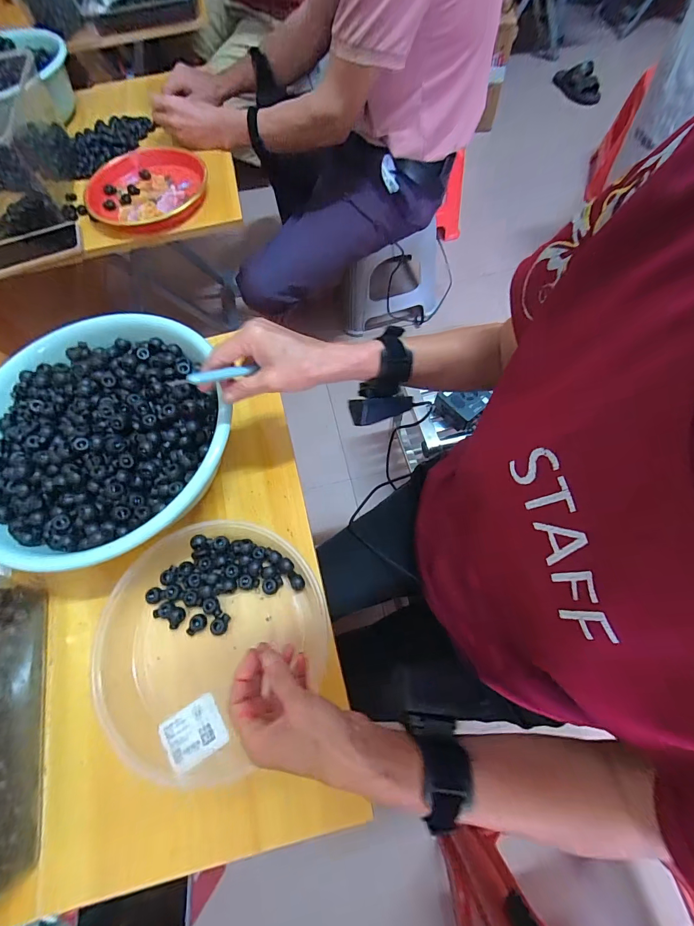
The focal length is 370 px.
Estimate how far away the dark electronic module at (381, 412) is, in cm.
40.2
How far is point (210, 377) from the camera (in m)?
0.330
